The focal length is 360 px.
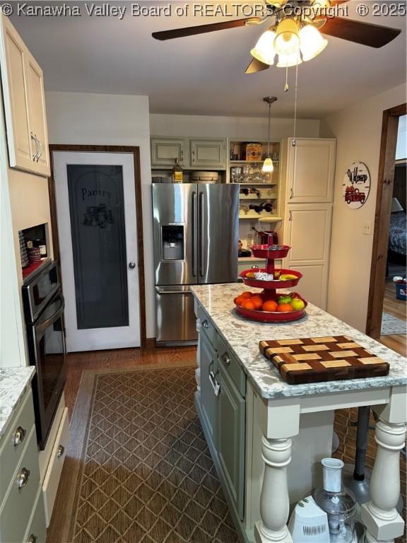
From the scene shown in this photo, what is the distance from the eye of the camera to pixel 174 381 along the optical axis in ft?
10.4

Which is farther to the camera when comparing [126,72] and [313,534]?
[126,72]

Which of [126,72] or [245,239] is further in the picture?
[245,239]

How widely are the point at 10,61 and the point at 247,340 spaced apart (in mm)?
1470

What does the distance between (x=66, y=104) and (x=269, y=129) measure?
2335 mm

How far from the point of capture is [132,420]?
2.62 metres

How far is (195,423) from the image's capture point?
8.46 ft

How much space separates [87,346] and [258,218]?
2.44 metres

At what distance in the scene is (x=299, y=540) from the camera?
1.42m

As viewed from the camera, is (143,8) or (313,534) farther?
(143,8)

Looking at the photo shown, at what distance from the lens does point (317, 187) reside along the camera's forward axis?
13.9 ft

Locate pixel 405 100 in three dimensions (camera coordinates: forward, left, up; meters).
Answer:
(3.14, -1.74, 1.47)

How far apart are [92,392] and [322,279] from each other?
2943mm

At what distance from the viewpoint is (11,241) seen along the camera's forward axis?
4.62 feet

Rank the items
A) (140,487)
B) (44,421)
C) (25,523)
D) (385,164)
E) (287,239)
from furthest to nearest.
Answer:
(287,239) → (385,164) → (140,487) → (44,421) → (25,523)

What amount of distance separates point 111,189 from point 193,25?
1825 millimetres

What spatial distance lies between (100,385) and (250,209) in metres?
2.69

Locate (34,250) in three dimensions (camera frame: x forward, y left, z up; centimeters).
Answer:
(191, 89, 11)

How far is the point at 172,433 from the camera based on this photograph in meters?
2.47

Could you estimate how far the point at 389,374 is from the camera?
1.27 meters

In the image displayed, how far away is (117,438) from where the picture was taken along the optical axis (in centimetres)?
242

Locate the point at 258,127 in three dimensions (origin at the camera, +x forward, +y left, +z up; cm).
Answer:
(443, -68, 175)

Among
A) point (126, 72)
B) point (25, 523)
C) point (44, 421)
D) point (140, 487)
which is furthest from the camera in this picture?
point (126, 72)
